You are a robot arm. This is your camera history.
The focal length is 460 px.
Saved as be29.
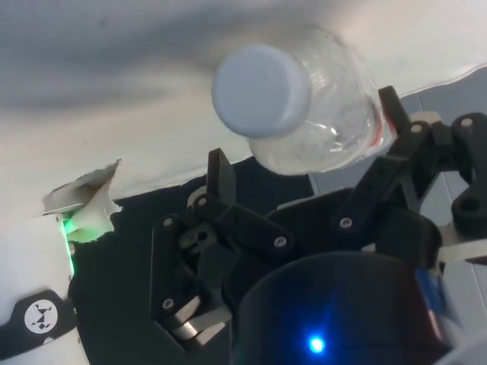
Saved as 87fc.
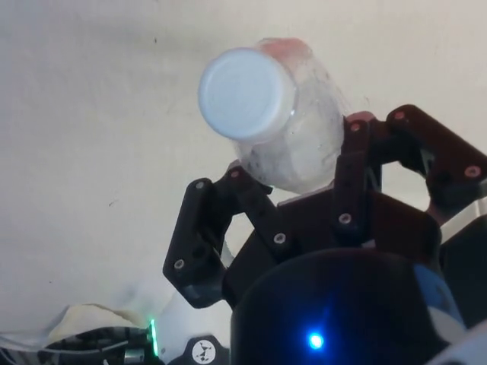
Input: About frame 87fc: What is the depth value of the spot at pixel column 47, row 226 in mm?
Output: Roughly 608 millimetres.
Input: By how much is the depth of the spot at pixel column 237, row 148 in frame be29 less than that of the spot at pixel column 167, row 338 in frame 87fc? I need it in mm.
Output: 105 millimetres.
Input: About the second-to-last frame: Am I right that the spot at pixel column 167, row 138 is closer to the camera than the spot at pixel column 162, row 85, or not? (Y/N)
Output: N.
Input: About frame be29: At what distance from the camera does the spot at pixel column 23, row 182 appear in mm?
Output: Roughly 389 millimetres.
